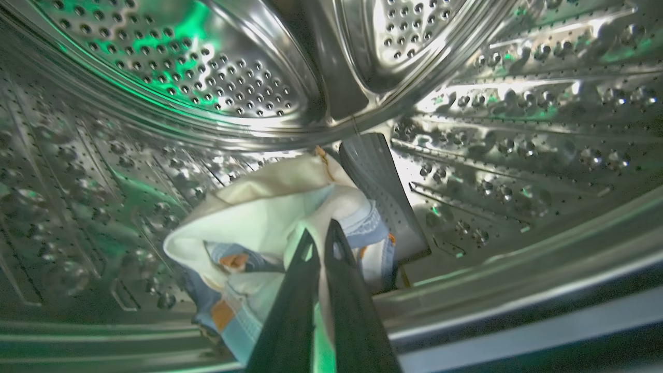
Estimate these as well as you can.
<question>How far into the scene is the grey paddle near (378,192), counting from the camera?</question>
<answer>25.9 cm</answer>
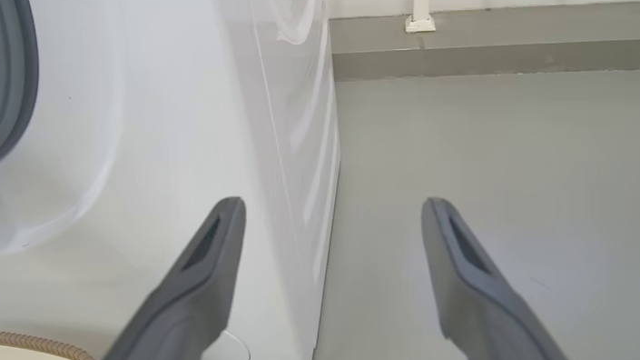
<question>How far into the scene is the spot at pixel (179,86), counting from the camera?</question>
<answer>24.9 cm</answer>
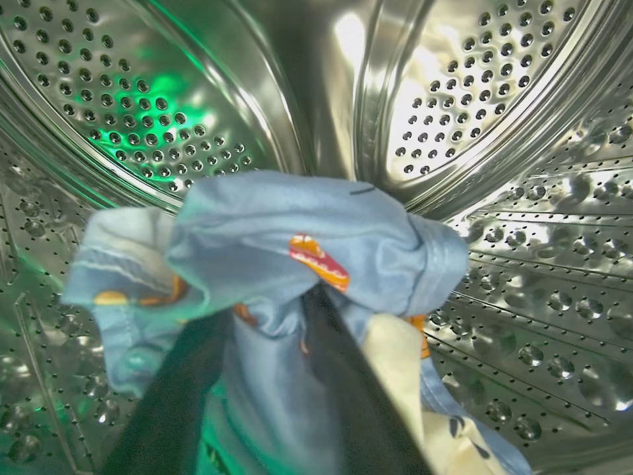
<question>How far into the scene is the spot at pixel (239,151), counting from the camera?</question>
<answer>29.8 cm</answer>
